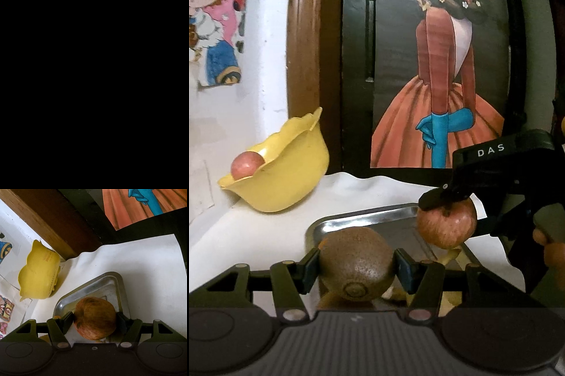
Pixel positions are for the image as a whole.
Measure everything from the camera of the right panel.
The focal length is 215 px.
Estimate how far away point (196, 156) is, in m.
0.27
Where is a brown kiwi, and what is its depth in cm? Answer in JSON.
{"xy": [355, 267], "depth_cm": 12.1}
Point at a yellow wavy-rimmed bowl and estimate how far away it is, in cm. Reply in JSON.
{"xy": [283, 179], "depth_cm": 29.1}
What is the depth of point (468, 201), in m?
0.19
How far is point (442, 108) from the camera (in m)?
0.69
